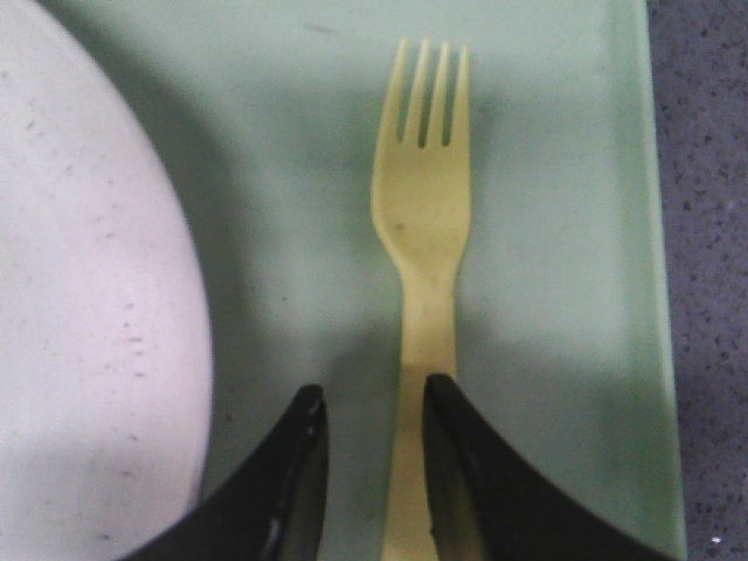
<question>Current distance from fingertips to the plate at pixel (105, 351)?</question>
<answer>6.6 centimetres</answer>
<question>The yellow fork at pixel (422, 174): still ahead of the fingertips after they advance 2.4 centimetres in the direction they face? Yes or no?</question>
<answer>yes</answer>
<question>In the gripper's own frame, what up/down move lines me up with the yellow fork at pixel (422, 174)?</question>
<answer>4.2 centimetres up</answer>
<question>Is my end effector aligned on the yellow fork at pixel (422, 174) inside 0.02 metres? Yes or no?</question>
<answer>no</answer>
